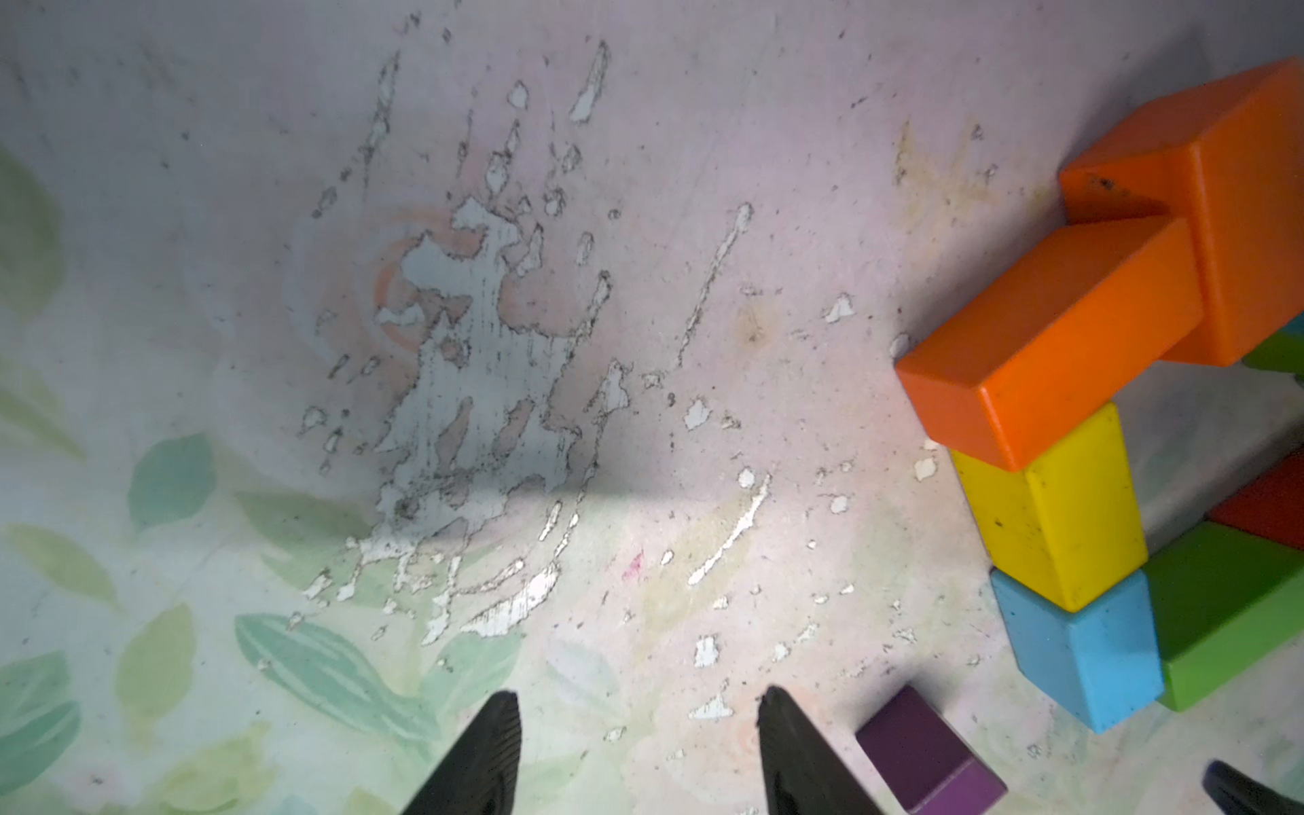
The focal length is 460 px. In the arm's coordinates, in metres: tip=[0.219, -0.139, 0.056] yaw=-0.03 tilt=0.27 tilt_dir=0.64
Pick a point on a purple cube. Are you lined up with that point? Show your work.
Purple cube: at (939, 779)
Spot straight below the gripper: (612, 563)
Gap right in the image ≈ 0.102 m
Gap up in the image ≈ -0.072 m
Image right, in the arm's axes = (cos(yaw), sin(yaw)) = (cos(-0.03), sin(-0.03)) = (1.000, -0.030)
Image up, in the arm's axes = (-sin(yaw), cos(yaw)) = (0.030, 1.000)
Move = gap right × image right + gap up × image up = 0.102 × (1.000, -0.030) + (-0.072) × (0.030, 1.000) = (0.100, -0.075) m
Target = tip + move = (0.219, -0.139) + (0.100, -0.075) = (0.319, -0.214) m
Length of the move = √(0.100² + (-0.075)²) = 0.125 m
Lined up (within 0.02 m)? 0.125 ≥ 0.02, so no
